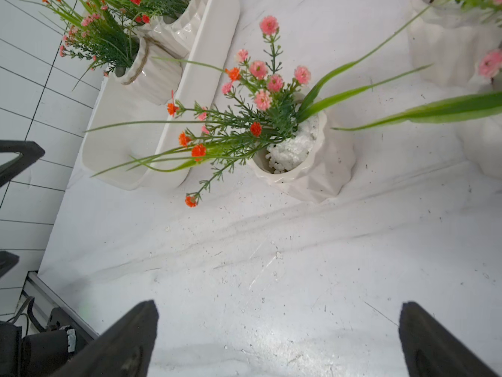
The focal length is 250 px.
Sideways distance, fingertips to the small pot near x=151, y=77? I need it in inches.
I'd say 8.6 inches left.
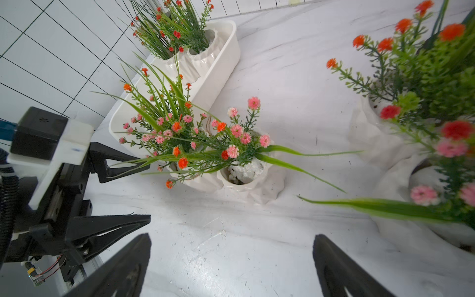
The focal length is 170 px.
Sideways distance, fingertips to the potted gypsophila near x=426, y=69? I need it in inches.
I'd say 5.2 inches right.
